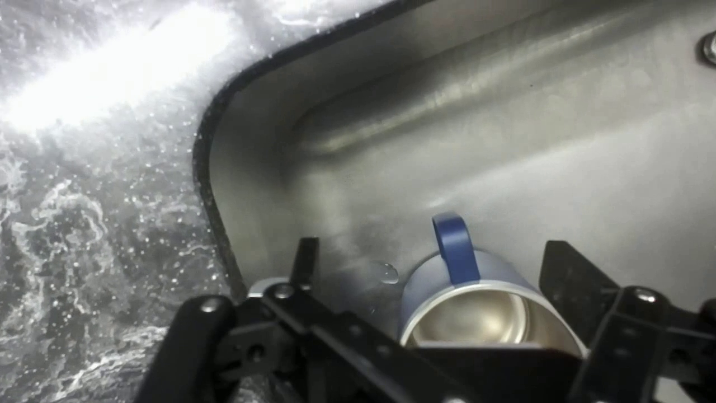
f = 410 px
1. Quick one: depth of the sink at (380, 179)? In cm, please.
28.6
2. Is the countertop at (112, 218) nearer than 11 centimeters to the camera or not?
no
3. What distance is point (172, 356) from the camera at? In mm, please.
88
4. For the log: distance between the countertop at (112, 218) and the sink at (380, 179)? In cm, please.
16.7
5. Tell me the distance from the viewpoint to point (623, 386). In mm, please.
73
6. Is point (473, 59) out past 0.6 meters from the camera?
no
